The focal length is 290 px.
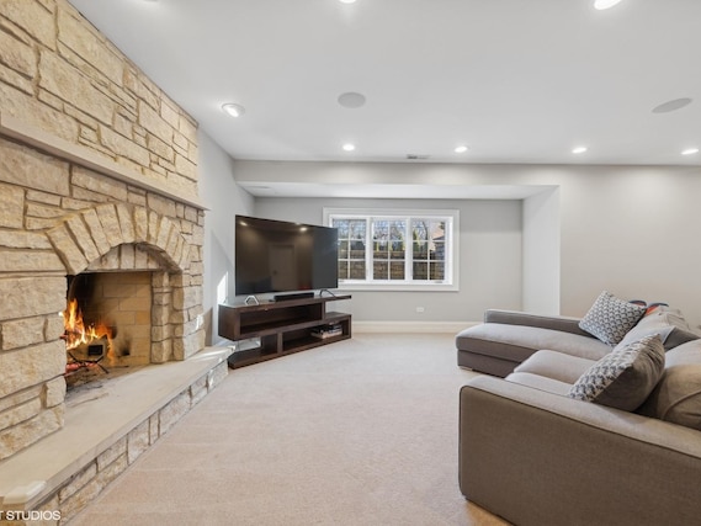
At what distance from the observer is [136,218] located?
1.88m

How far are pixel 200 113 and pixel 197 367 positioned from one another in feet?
7.13

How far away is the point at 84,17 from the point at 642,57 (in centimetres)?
329

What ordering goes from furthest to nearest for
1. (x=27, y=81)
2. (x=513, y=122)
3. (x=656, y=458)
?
(x=513, y=122) > (x=27, y=81) > (x=656, y=458)

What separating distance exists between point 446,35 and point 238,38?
1216 mm

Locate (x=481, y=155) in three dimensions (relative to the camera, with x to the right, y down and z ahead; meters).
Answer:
(1.59, -1.30, 3.45)

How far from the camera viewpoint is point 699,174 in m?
3.59

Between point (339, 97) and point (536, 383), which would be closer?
point (536, 383)

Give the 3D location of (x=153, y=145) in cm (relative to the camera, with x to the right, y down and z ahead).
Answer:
(-145, -86, 213)

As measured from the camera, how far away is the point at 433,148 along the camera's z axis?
325 cm

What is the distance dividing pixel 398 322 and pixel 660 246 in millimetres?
3502

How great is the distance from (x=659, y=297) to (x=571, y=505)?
411 cm

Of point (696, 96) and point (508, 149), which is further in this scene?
point (508, 149)

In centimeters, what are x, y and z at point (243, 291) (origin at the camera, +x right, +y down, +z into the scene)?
(-119, 31, 320)

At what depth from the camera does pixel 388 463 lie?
1558 mm

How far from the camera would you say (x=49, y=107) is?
1392 millimetres

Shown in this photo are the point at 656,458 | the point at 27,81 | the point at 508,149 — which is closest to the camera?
the point at 656,458

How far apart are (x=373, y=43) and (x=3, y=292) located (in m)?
2.16

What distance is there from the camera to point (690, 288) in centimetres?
358

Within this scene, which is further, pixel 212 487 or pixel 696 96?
pixel 696 96

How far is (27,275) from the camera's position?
126 cm

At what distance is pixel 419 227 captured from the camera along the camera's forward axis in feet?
15.3

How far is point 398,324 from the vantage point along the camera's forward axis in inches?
176
